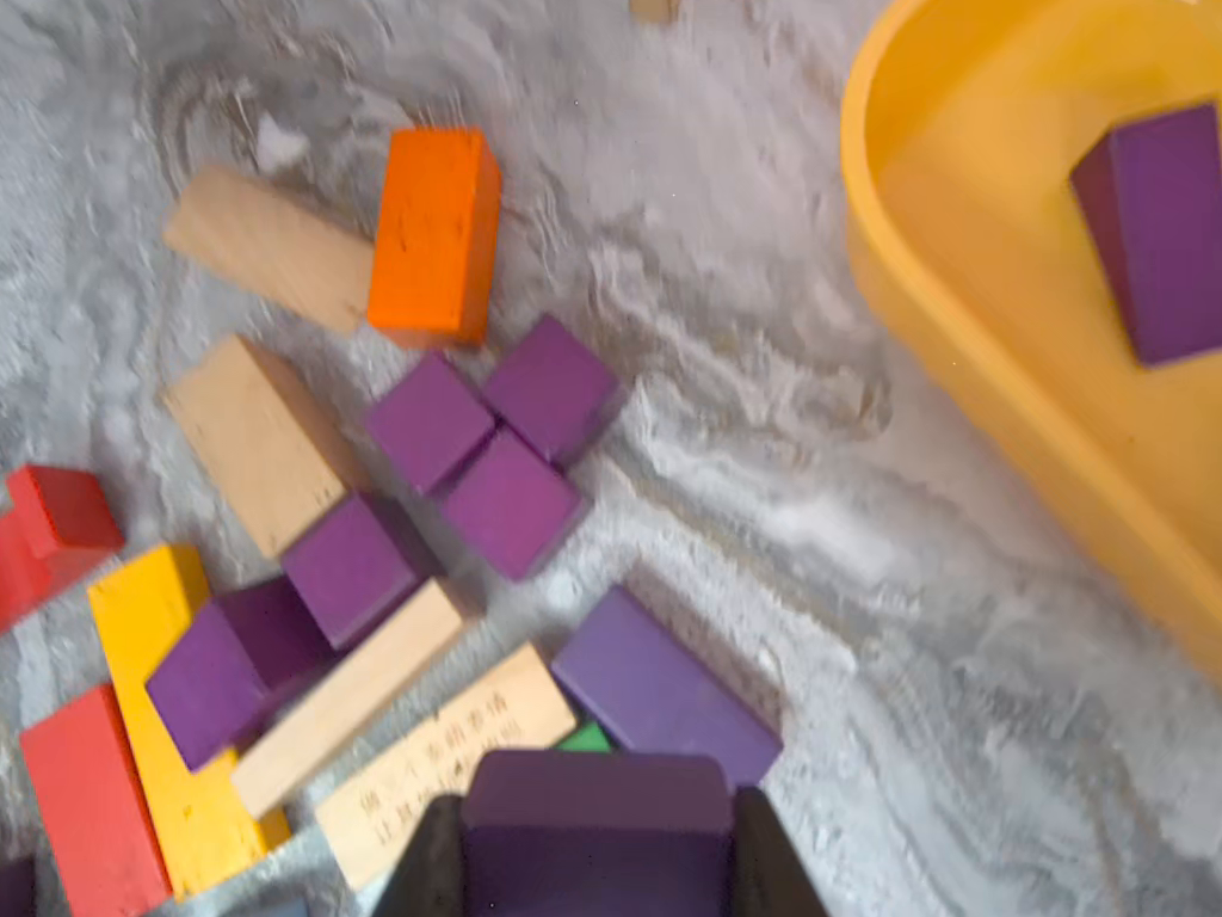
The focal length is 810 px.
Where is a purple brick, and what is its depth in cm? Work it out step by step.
Pixel: (1150, 177)
Opposite edges: (1138, 120), (1194, 354)
Span in the image = √((1194 - 1138)² + (354 - 120)²) = 241 px
Real span ≈ 6.2 cm
Distance from the camera = focal length × real span / span in the image = 810 × 6.2 / 241 = 20.8 cm
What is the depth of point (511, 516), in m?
0.220
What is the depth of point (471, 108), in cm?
28.0
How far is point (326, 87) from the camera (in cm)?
29.1
